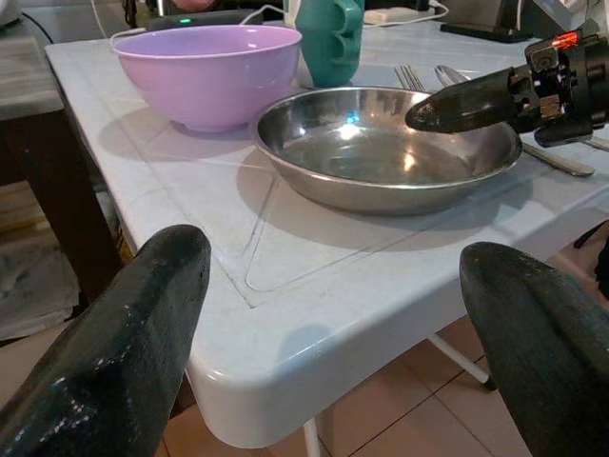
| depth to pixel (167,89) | 258 mm |
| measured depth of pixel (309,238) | 193 mm |
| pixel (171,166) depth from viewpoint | 261 mm |
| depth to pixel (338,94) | 283 mm |
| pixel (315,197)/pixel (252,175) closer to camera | Pixel (315,197) |
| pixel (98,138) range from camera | 306 mm |
